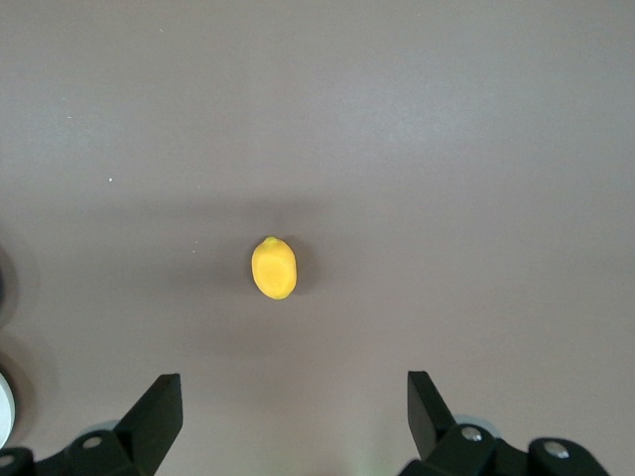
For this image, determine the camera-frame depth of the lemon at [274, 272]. The camera is 53.1cm from the lemon at [274, 272].
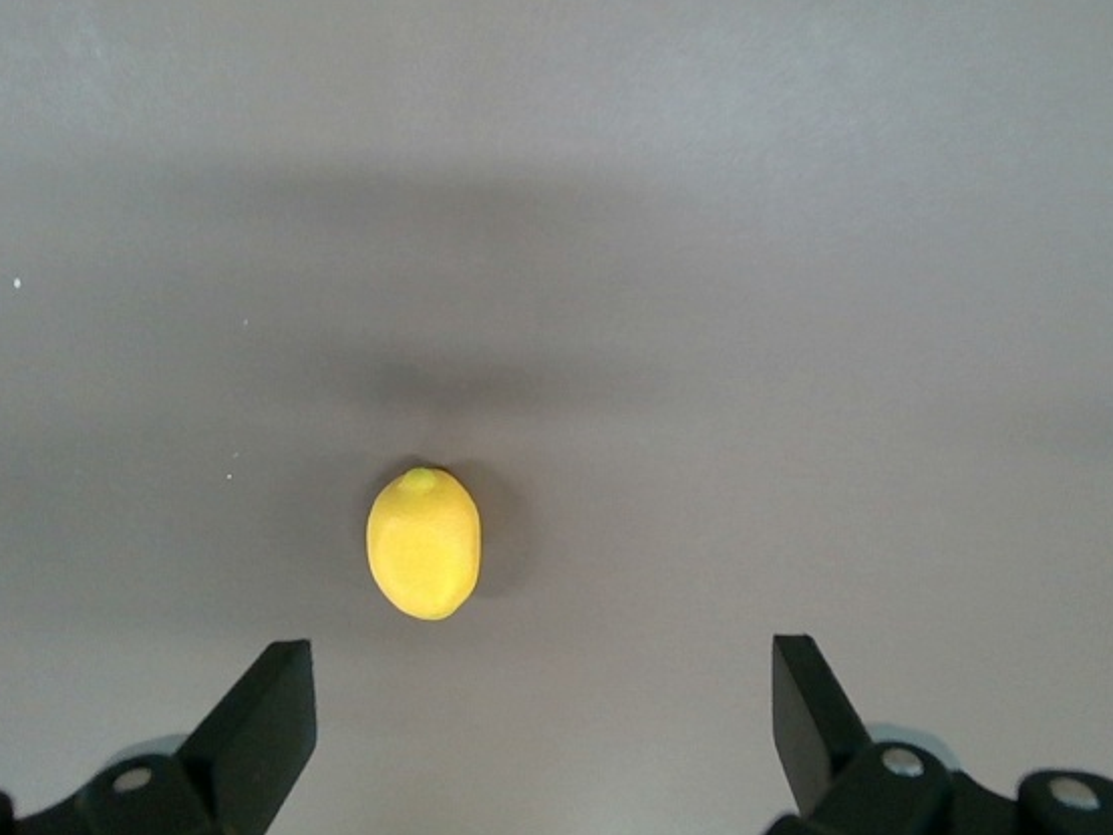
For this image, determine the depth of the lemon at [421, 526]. The camera is 42.5cm from the lemon at [421, 526].
